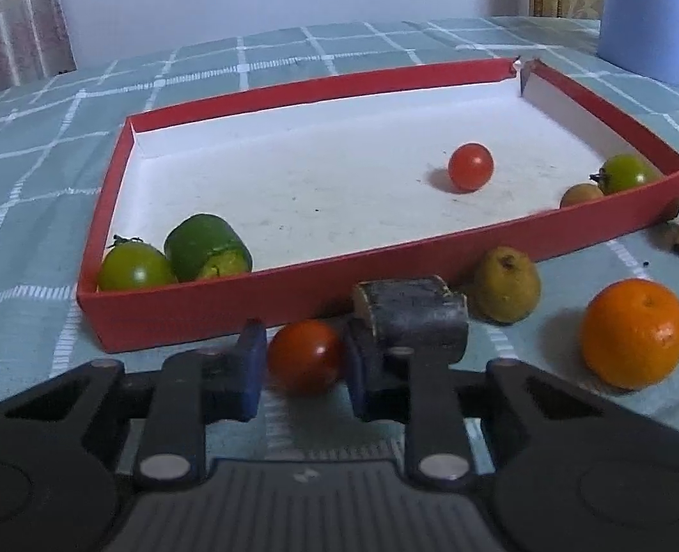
Seen from the camera, pixel (635, 69) lies at a depth of 434 mm.
Seen from the camera, pixel (176, 387) lies at a depth of 85 mm.
The distance of pixel (191, 18) from pixel (141, 147) is about 926 mm.
